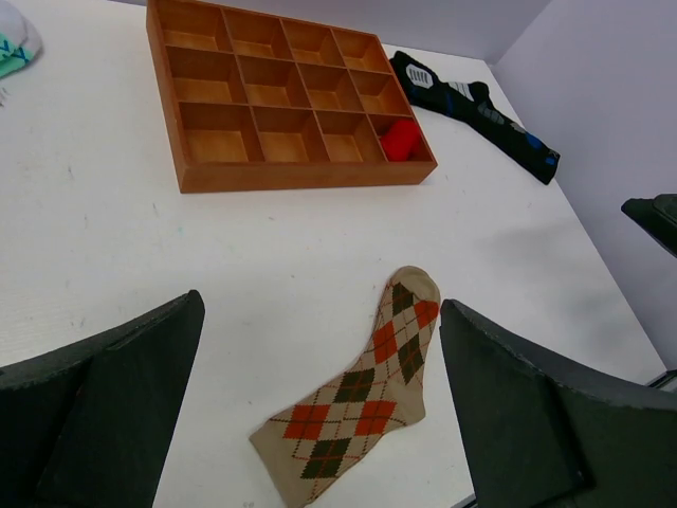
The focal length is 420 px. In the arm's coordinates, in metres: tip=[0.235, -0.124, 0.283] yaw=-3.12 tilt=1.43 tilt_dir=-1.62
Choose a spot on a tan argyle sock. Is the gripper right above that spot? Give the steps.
Tan argyle sock: at (318, 438)
Where the gripper would land: (201, 418)
Gap right in the image ≈ 0.111 m
Gap up in the image ≈ -0.010 m
Image right, in the arm's axes = (cos(yaw), sin(yaw)) = (cos(-3.12), sin(-3.12)) = (-1.000, -0.022)
Image up, in the arm's axes = (-sin(yaw), cos(yaw)) = (0.022, -1.000)
Move = gap right · image right + gap up · image up = 0.111 · (-1.000, -0.022) + (-0.010) · (0.022, -1.000) = (-0.111, 0.008) m
Target = tip + move = (0.235, -0.124) + (-0.111, 0.008) = (0.124, -0.116) m
Distance to move = √((-0.111)² + 0.008²) = 0.111 m
Lined up (within 0.02 m)? 0.111 ≥ 0.02, so no
